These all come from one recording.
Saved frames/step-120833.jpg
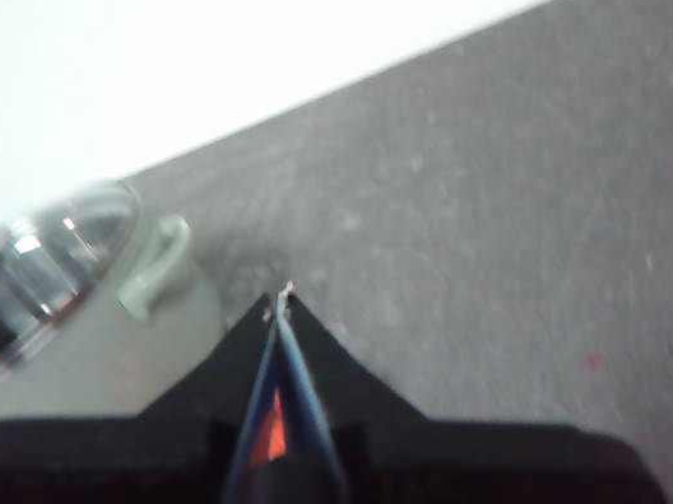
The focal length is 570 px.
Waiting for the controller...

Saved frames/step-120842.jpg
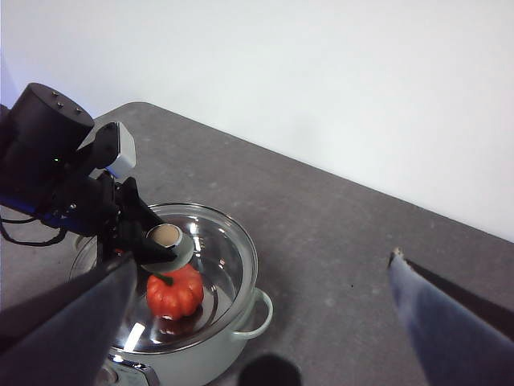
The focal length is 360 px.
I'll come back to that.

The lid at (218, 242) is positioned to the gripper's left.
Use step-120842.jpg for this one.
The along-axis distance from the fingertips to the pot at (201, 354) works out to 8.4 inches.
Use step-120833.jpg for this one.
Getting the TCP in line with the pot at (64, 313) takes 4.7 inches to the left and 4.2 inches down.
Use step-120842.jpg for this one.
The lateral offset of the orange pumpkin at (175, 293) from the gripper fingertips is 4.6 inches to the left.
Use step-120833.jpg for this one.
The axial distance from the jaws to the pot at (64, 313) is 6.4 inches.
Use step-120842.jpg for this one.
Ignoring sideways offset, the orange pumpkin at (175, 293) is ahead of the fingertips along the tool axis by 11.5 inches.
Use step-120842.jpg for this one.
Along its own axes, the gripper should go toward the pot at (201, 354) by 2.8 inches to the left and 10.2 inches down.
